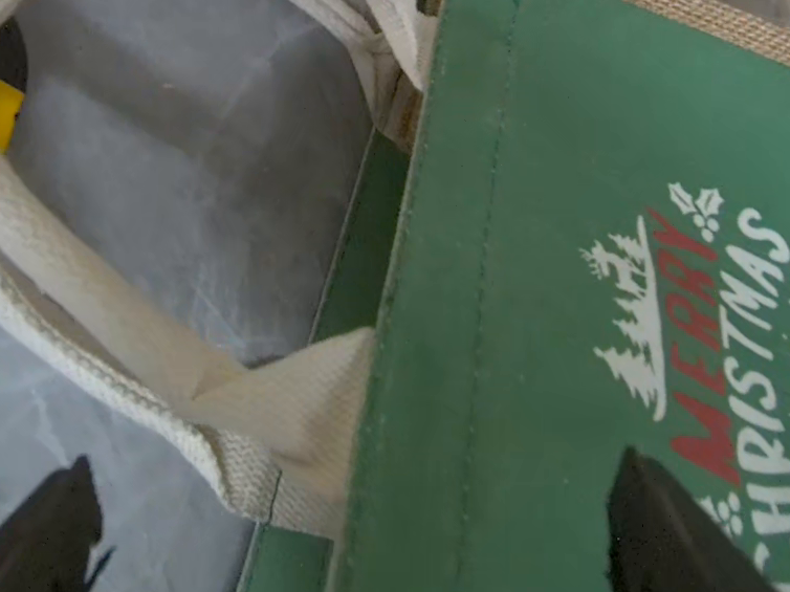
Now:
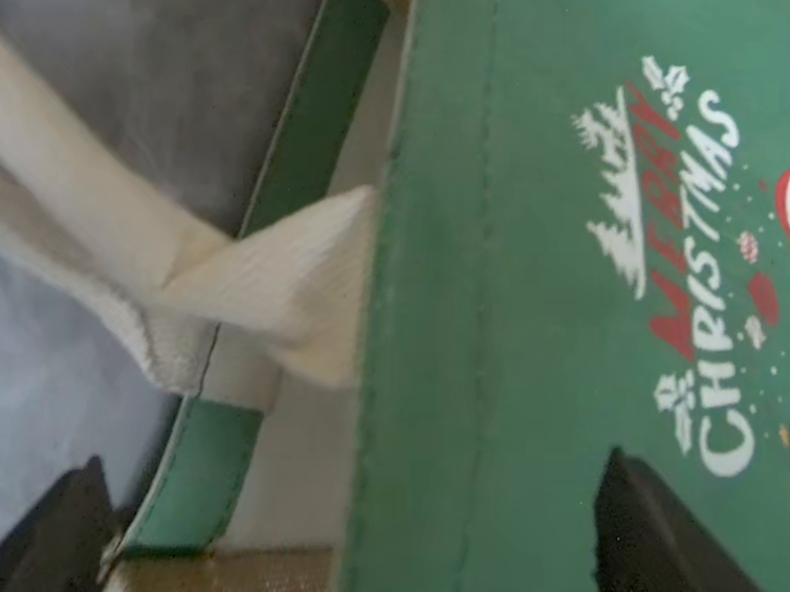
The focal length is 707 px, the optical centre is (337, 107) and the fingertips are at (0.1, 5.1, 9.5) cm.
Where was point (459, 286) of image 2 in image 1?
[448, 411]
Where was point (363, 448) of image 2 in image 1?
[347, 549]
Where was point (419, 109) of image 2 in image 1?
[414, 259]
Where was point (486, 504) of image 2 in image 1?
out of view
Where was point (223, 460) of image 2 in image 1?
[299, 585]
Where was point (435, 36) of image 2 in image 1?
[431, 194]
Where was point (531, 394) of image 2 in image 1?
[521, 509]
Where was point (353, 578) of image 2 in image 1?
out of view
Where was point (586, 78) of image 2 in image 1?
[597, 212]
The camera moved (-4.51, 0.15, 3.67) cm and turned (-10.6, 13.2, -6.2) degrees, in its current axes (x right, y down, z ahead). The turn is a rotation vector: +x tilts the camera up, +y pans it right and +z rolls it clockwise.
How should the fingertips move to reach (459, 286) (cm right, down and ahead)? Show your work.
In image 1: (448, 411)
Lens distortion: small
Corrected for the turn = (448, 411) rotated by (10.6, -13.2, 6.2) degrees = (258, 266)
Disparity in x = 258 - 459 = -201 px
Pixels from centre = 258 - 337 = -79 px
Depth = (focal length * move right - pixels from centre * move ahead) / disparity = (707 * (-4.51) - (-79) * 3.67) / (-201) = (-3188.57 - (-289.93)) / (-201) = -2898.64 / (-201) = 14.4 cm
Right of the camera ~ 2.5 cm
Down from the camera ~ 3.4 cm
Offset = (right, down, depth) - fingertips = (2.5, 3.4, 14.4) - (0.1, 5.1, 9.5) = (2.4, -1.7, 4.9) cm
Between the fingers? no
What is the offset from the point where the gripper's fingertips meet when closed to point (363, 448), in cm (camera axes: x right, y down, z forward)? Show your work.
In image 1: (347, 549)
Lens distortion: small
Corrected for the turn = (347, 549) rotated by (10.6, -13.2, 6.2) degrees = (149, 384)
Disparity in x = 149 - 363 = -214 px
Pixels from centre = 149 - 337 = -188 px
Depth = (focal length * move right - pixels from centre * move ahead) / disparity = (707 * (-4.51) - (-188) * 3.67) / (-214) = (-3188.57 - (-689.96)) / (-214) = -2498.61 / (-214) = 11.7 cm
Right of the camera ~ 0.4 cm
Down from the camera ~ 5.3 cm
Offset = (right, down, depth) - fingertips = (0.4, 5.3, 11.7) - (0.1, 5.1, 9.5) = (0.3, 0.2, 2.2) cm
Between the fingers? no
